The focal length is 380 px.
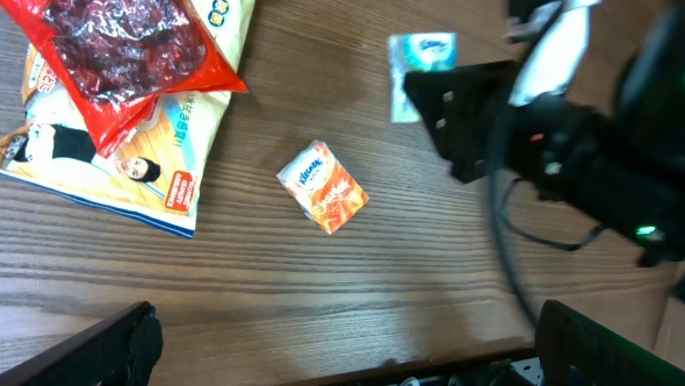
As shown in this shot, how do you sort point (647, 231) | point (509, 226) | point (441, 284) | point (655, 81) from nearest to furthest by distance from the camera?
point (655, 81)
point (647, 231)
point (441, 284)
point (509, 226)

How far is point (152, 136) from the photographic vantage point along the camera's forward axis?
25.4 cm

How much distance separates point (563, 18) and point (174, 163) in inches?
10.15

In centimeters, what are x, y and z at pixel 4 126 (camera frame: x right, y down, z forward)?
(-22.7, -4.5, 25.4)

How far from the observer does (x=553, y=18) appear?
0.201 metres

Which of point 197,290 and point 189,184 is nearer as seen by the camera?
point 189,184

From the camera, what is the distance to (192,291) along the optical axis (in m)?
0.331

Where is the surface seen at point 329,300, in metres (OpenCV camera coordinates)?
(-0.014, 0.112, 0.396)

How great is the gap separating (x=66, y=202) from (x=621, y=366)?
1.083ft

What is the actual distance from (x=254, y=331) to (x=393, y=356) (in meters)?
0.179

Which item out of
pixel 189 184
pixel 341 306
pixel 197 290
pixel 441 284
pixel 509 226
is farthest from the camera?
pixel 509 226

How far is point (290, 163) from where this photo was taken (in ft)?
1.094

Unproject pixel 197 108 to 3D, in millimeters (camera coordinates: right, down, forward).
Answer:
(-104, -61, 272)

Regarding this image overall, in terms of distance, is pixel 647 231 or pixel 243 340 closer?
pixel 647 231

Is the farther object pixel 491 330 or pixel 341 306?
pixel 491 330

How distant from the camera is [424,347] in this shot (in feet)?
1.548

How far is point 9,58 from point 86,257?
0.146 meters

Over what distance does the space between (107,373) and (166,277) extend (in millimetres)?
264

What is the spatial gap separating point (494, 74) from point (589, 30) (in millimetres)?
388

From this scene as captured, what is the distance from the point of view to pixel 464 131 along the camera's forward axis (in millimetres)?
242

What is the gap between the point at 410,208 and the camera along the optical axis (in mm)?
420

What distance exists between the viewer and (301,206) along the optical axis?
361 mm

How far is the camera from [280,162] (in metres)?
0.343
